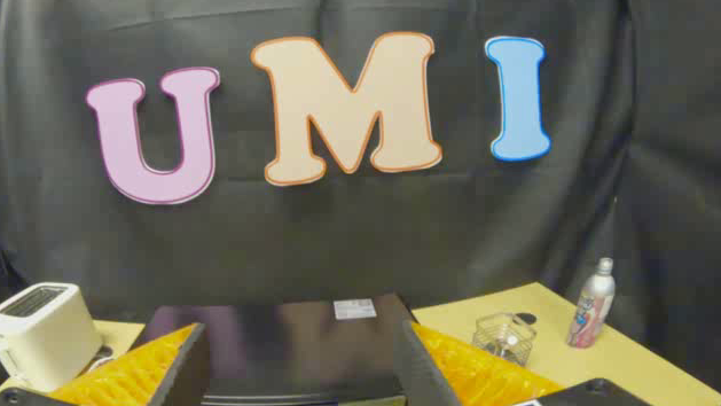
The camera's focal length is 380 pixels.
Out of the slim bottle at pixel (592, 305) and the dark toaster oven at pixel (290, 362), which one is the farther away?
The slim bottle.
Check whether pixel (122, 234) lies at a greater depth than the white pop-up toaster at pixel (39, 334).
Yes.
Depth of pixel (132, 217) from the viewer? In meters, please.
0.695 m.
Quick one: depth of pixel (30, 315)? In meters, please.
0.408 m.
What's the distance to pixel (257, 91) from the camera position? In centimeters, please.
68.5 cm.
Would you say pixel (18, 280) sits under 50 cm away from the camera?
No.
